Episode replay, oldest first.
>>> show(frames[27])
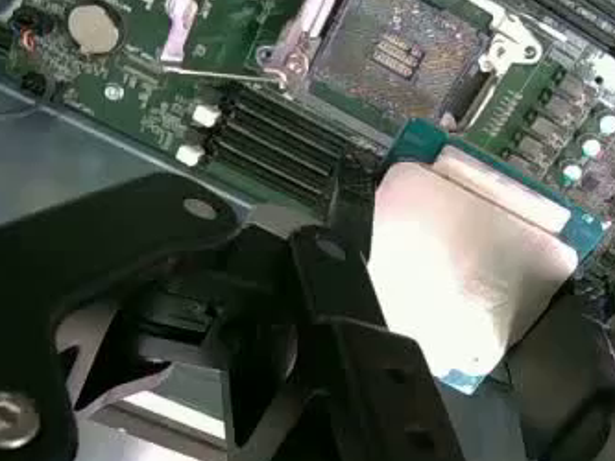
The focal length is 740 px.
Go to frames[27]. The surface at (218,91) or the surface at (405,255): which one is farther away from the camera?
surface at (218,91)
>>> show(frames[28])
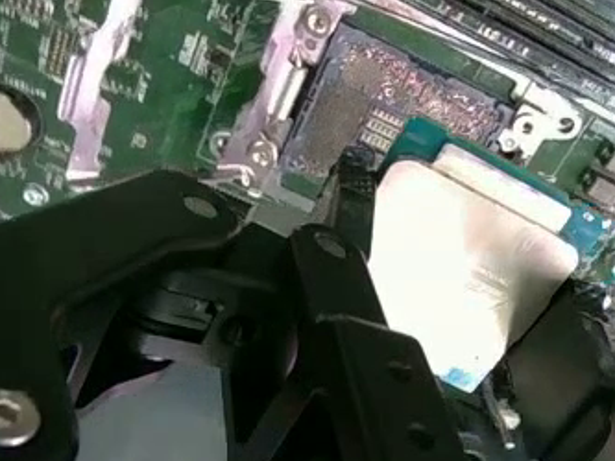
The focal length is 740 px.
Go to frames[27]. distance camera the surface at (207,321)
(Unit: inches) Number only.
4.2
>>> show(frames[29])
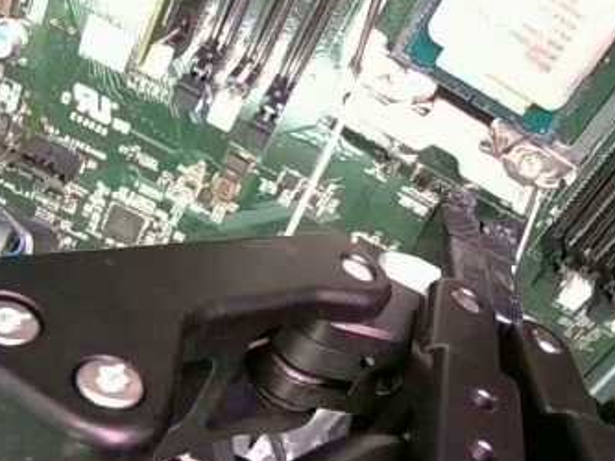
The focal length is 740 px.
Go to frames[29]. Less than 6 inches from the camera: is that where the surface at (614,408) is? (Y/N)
Y
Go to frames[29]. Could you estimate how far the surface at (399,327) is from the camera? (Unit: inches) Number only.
4.6
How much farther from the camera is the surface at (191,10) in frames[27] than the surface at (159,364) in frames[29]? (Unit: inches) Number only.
7.3
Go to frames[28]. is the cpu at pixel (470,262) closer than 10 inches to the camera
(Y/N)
Y
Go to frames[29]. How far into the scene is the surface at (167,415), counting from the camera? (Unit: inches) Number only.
2.9
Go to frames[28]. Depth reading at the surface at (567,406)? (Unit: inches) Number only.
4.9
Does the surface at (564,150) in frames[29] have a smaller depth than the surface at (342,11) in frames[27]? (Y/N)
Y
